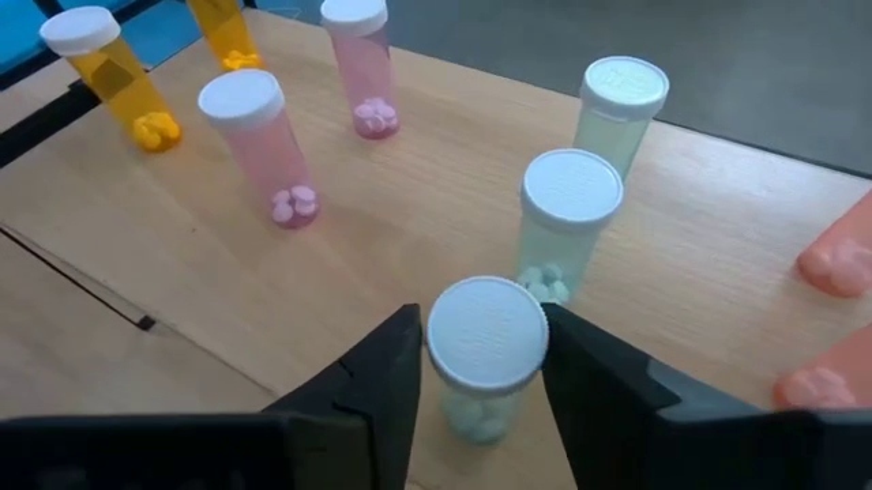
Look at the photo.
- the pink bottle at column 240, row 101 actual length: 2.5 inches
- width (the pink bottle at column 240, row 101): 0.9 inches
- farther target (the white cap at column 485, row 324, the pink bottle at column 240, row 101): the pink bottle
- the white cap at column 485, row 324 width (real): 1.0 inches
